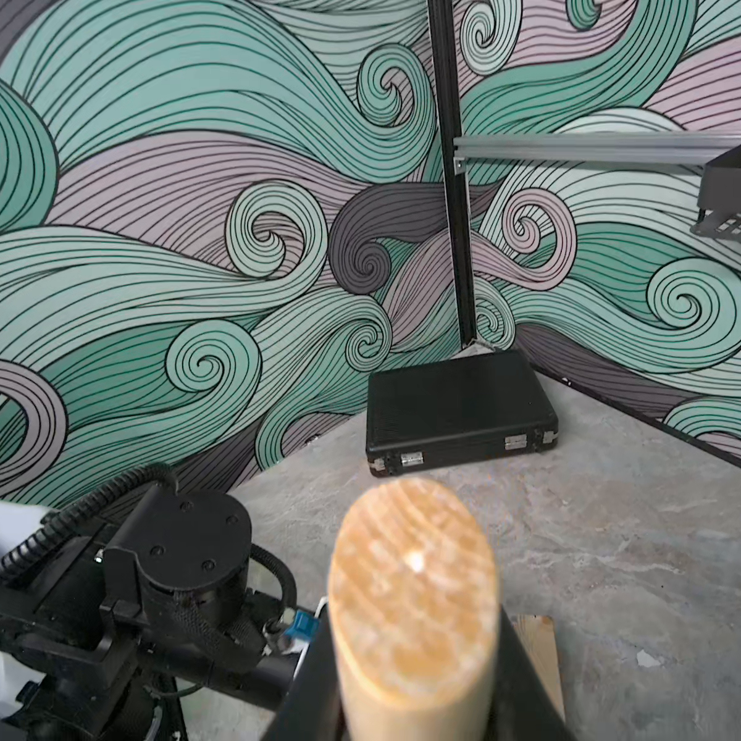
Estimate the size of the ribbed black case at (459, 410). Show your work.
Actual span ≈ 29.8 cm
Edges: (367, 426), (546, 396)
Span in the image = sqrt((546 - 367)^2 + (426 - 396)^2) = 181 px
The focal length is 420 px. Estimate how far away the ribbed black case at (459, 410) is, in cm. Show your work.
Depth = focal length * actual span / span in the image = 420 * 29.8 / 181 = 69.1 cm
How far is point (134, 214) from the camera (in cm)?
54.9
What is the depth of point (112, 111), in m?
0.503
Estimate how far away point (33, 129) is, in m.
0.469
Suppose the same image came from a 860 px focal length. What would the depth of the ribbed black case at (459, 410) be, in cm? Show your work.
Depth = focal length * actual span / span in the image = 860 * 29.8 / 181 = 141.6 cm
